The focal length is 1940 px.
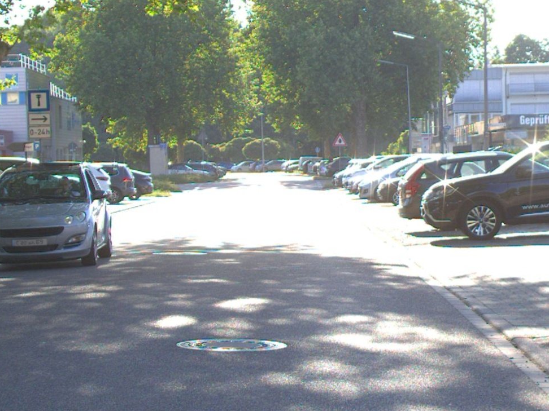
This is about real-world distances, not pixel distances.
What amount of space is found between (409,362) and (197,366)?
1.59 meters

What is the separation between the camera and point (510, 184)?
33.1 m

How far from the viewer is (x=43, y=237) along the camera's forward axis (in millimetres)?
27101

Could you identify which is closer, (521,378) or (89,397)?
(89,397)

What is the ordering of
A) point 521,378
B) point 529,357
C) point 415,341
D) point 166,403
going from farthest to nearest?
point 415,341 → point 529,357 → point 521,378 → point 166,403

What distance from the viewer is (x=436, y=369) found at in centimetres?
1386

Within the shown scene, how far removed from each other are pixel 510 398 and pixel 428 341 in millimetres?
3448

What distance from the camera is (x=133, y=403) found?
1202 centimetres

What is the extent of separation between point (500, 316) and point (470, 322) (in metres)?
0.68

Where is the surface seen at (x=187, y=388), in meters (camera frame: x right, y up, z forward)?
(-0.57, -1.20, 12.75)

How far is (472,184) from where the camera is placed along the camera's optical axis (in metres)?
33.4

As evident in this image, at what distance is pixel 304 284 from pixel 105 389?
385 inches

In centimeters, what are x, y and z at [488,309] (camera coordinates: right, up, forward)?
(212, -102, 1914)

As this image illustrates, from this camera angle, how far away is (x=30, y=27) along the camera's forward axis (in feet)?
171

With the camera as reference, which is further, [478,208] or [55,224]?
[478,208]

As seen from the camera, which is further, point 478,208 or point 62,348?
point 478,208

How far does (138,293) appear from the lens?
68.1 ft

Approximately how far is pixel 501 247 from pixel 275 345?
14630 mm

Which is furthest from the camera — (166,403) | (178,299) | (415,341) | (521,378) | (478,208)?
(478,208)

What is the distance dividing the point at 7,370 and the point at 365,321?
186 inches

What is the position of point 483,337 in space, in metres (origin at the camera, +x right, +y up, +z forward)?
(1.75, -1.10, 16.18)

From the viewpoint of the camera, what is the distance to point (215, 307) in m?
18.9

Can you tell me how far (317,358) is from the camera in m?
14.5
